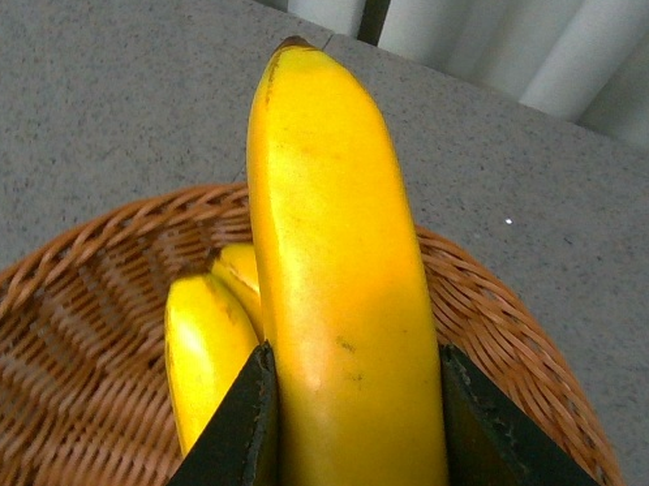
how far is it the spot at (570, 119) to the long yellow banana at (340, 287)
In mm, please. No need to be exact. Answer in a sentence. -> It comes to 379 mm.
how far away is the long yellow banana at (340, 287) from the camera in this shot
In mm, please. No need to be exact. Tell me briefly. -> Roughly 89 mm.
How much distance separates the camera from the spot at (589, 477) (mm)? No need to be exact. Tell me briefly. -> 67 mm.
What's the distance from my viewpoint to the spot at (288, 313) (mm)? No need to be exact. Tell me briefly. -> Approximately 89 mm.
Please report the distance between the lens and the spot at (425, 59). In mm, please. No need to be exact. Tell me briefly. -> Estimated at 408 mm.
